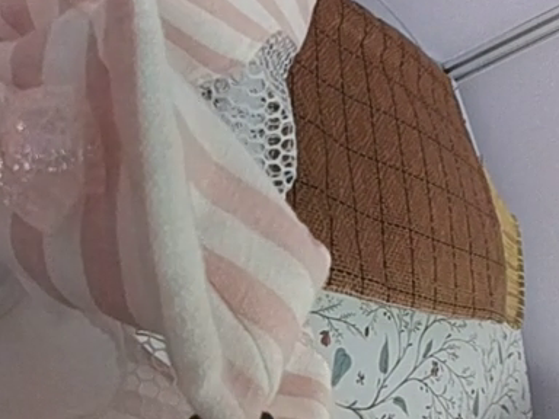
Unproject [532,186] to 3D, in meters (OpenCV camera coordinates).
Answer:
(0.387, -0.030, 0.696)

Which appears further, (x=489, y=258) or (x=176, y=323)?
(x=489, y=258)

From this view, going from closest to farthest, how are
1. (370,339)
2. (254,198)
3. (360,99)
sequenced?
(254,198), (370,339), (360,99)

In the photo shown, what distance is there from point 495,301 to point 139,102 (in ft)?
1.546

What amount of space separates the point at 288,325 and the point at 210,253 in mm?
24

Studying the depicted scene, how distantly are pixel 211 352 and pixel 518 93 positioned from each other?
30.58 inches

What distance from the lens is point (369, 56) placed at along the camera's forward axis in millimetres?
472

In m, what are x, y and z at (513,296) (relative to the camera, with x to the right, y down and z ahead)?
(0.299, 0.112, 0.582)

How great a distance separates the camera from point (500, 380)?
21.82 inches

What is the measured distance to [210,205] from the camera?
9.4 cm

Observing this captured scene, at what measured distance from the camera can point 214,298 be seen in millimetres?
88

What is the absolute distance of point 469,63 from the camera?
0.758m

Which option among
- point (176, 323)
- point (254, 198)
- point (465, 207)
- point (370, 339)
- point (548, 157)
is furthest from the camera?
point (548, 157)

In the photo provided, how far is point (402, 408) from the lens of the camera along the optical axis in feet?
1.247

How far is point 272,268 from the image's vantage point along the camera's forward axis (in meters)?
0.101

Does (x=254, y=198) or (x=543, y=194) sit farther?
(x=543, y=194)

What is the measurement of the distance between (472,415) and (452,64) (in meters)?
0.553

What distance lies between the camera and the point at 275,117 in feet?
1.089

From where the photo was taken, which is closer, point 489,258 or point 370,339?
point 370,339

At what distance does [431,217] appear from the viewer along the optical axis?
433mm

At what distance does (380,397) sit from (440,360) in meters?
0.114

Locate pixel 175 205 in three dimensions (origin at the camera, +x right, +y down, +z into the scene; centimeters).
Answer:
(-1.7, -0.1, 8.2)
